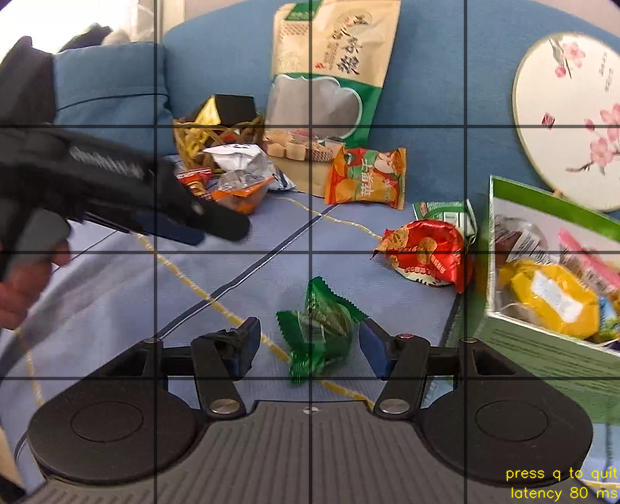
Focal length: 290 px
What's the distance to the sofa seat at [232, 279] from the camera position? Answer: The depth is 8.8 in.
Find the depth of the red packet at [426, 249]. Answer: Approximately 8.5 in.
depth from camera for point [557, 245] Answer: Point [557, 245] sits about 9.2 in away.
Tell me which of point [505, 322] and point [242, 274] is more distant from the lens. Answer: The farther one is point [242, 274].
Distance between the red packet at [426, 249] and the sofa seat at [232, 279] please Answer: Around 6.1 in, point to point.
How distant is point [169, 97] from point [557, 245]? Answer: Around 29.9 in.
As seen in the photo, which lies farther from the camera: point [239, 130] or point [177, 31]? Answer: Point [177, 31] is the farther one.
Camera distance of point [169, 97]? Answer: I'd estimate 21.1 in.
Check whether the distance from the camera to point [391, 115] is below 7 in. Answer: No.
